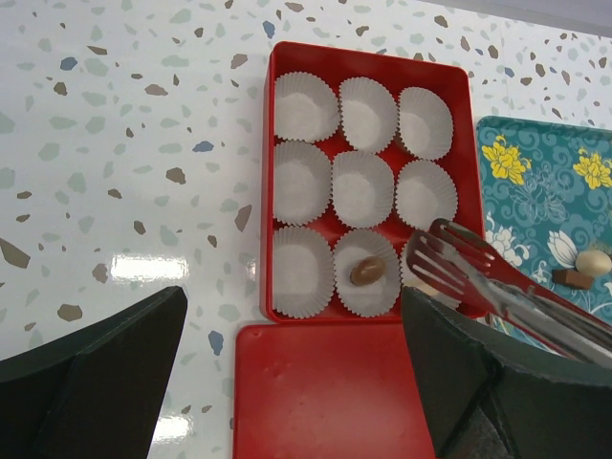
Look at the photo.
With respect to the gripper's fingertips, which is farther: the red box at x=332, y=64 or the teal flowered tray at x=545, y=171?
A) the red box
B) the teal flowered tray
-> B
From the camera's view, to reach the teal flowered tray at x=545, y=171, which way must the red lid at x=326, y=391 travel horizontally?
A) right
B) left
-> A
Which way, up or down in the image, would the red lid at x=326, y=391 have to slide to end up at the red box at x=332, y=64?
A) up
B) down
-> A
